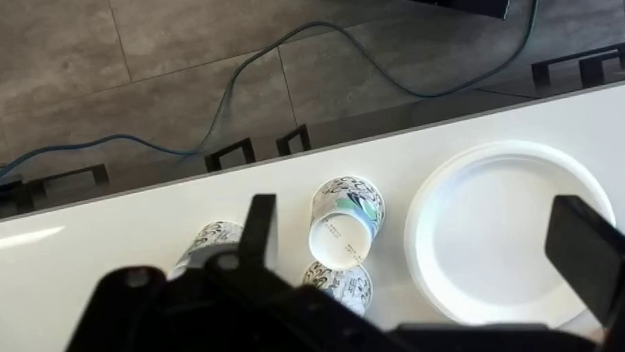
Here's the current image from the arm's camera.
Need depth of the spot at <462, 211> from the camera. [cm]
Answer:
Around 57.8 cm.
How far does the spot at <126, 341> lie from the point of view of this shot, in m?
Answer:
Around 0.091 m.
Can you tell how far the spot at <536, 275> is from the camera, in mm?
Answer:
Around 580 mm.
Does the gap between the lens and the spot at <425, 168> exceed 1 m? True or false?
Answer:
False.
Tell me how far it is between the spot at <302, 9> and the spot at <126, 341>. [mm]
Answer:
Around 1392 mm.
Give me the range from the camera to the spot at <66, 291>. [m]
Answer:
Around 0.675 m.
